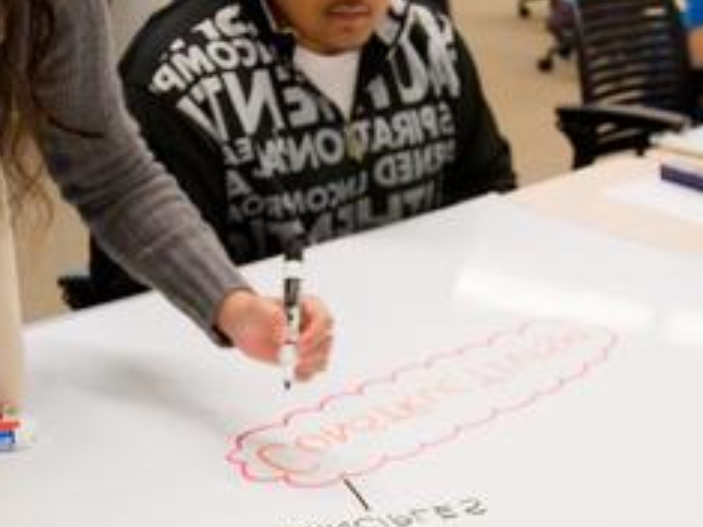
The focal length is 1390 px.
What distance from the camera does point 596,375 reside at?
5.17 feet

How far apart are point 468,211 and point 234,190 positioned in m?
0.38

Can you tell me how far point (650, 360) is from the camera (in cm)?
162

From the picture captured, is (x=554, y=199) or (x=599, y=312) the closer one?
(x=599, y=312)

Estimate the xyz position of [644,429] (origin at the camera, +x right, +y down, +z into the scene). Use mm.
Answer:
(307, 174, 1451)

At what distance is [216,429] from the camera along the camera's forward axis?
1.43m

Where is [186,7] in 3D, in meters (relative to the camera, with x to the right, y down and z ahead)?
(-0.24, -0.38, 2.06)

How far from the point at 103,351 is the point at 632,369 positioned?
0.61m

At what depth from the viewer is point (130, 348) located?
162 centimetres

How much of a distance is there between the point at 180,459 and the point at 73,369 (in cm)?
25

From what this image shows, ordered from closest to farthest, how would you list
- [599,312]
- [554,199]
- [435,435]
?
1. [435,435]
2. [599,312]
3. [554,199]

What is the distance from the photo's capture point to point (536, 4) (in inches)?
287

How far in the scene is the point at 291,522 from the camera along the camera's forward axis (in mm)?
1263

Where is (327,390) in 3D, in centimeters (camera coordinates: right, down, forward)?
(-3, 14, 153)

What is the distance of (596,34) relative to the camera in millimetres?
3271

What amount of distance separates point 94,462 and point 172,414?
0.41 feet

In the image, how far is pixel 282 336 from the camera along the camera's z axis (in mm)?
1466

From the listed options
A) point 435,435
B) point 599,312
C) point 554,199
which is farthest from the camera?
point 554,199

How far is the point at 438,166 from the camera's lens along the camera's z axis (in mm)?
2207

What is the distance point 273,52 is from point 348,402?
0.70 metres

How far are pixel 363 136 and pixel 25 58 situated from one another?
836 mm

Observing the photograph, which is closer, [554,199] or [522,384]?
[522,384]

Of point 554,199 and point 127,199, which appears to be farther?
point 554,199
